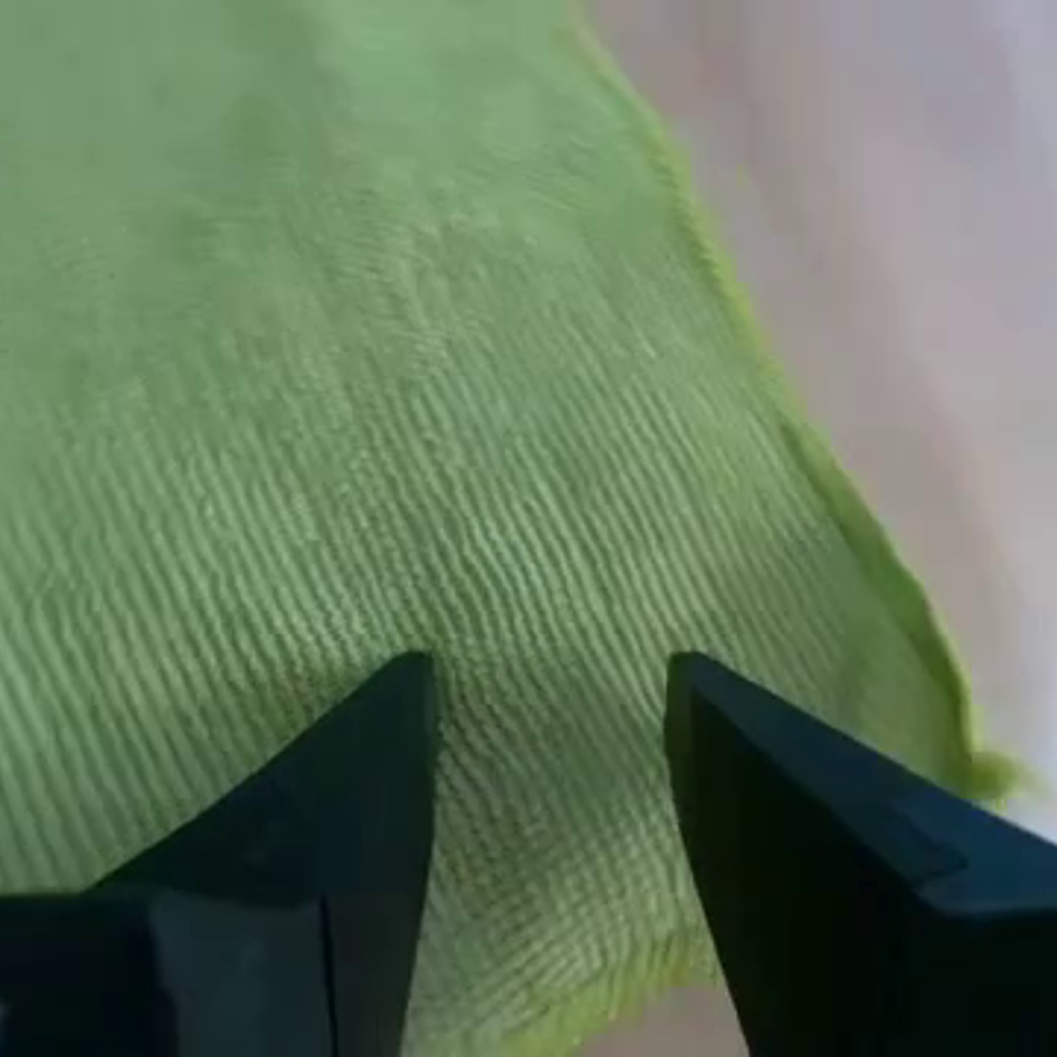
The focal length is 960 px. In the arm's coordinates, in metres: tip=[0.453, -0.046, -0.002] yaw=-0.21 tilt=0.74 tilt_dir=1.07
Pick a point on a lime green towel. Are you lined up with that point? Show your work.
Lime green towel: pixel (104, 383)
Going straight down, the gripper lands at: (536, 702)
Gap right in the image ~ -0.054 m
Gap up in the image ~ 0.039 m
Image right, in the arm's axes = (cos(yaw), sin(yaw)) = (cos(-0.21), sin(-0.21)) = (0.978, -0.208)
Image up, in the arm's axes = (-sin(yaw), cos(yaw)) = (0.208, 0.978)
Move = gap right * image right + gap up * image up = -0.054 * (0.978, -0.208) + 0.039 * (0.208, 0.978) = (-0.045, 0.049) m
Goal = tip + move = (0.453, -0.046) + (-0.045, 0.049) = (0.408, 0.003) m
Distance to move = sqrt((-0.045)**2 + 0.049**2) = 0.067 m
Lined up (within 0.02 m)? 0.067 >= 0.02, so no
